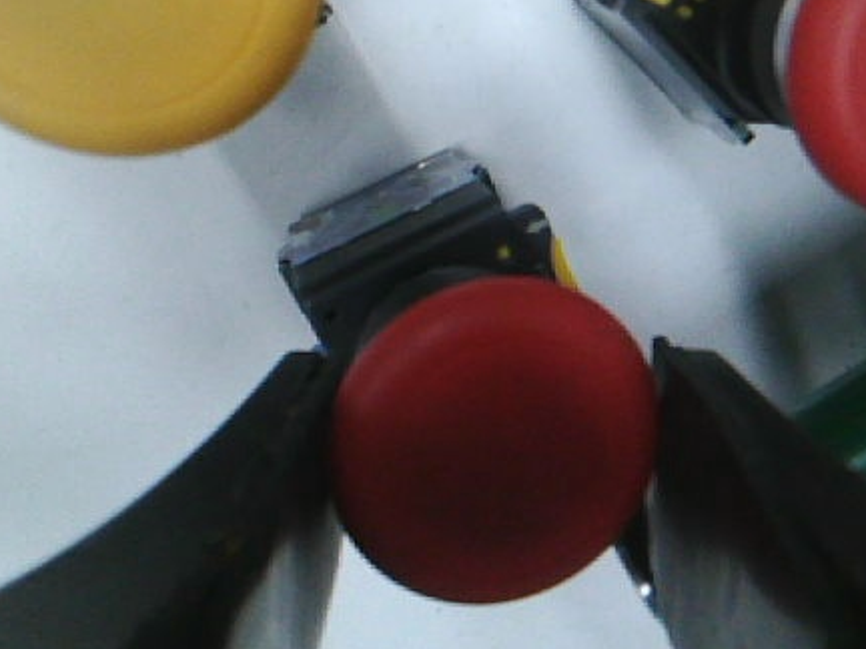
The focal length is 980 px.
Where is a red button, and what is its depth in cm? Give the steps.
Location: (494, 455)
Edges: (333, 439), (654, 439)
Span in the image = 654 - 333 = 321 px
Real span ≈ 3.6 cm
Distance = focal length × real span / span in the image = 980 × 3.6 / 321 = 11.0 cm
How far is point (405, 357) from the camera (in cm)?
10.6
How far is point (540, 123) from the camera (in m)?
0.180
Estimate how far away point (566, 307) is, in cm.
11.0
